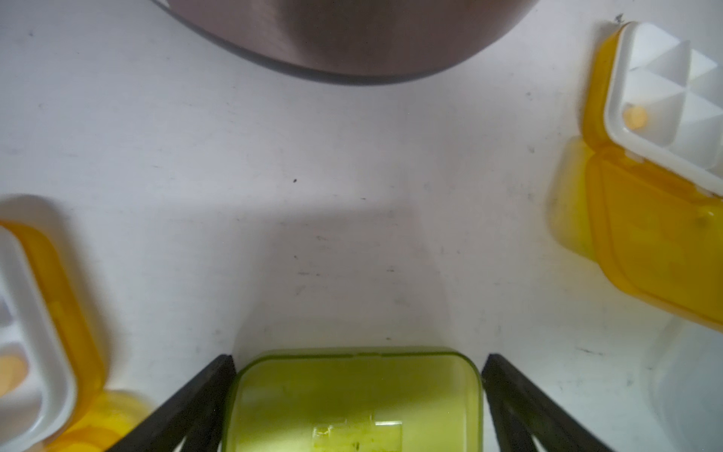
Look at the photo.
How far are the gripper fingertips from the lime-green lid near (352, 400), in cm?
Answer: 1.6 cm
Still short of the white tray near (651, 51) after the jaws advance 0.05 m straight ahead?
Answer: yes
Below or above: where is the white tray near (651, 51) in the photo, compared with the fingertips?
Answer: above
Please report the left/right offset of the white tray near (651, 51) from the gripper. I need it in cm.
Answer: 15.7 cm right
